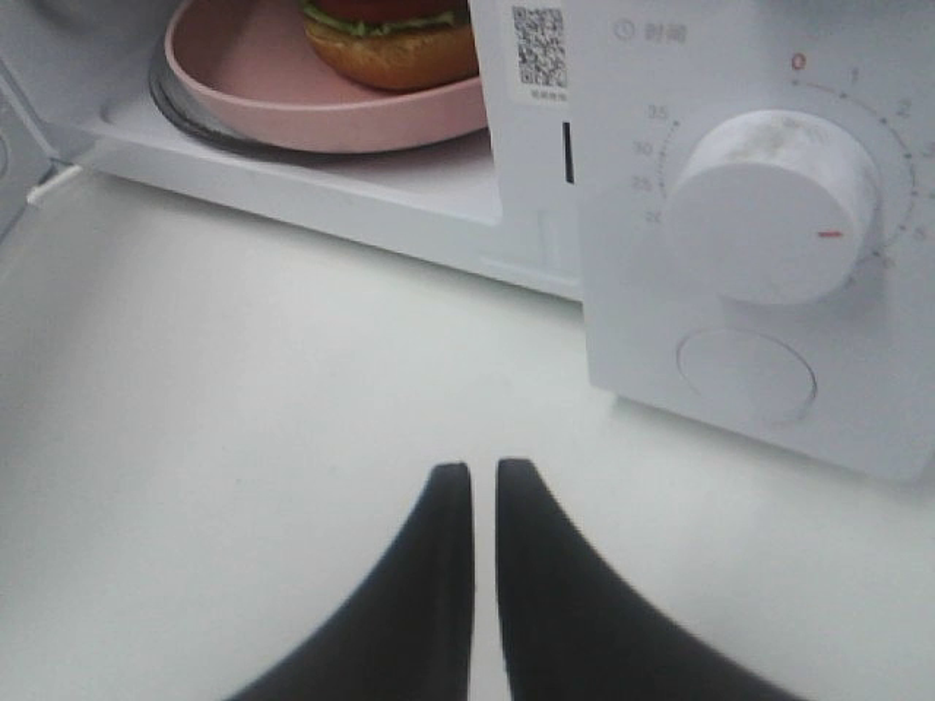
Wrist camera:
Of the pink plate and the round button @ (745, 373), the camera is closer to the round button.
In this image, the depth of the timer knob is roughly 13.3 centimeters.
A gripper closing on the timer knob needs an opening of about 3.6 centimeters.
